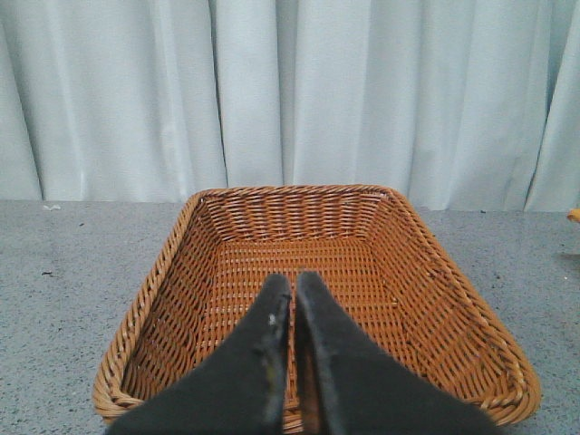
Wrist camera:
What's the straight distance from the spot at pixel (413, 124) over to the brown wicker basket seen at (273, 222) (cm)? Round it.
It comes to 25 centimeters.
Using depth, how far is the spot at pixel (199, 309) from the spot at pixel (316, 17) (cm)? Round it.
About 38 centimeters apart.
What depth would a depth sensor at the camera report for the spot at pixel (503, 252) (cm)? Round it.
53 centimeters.
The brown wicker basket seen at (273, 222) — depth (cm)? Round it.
Looks like 52 centimeters.
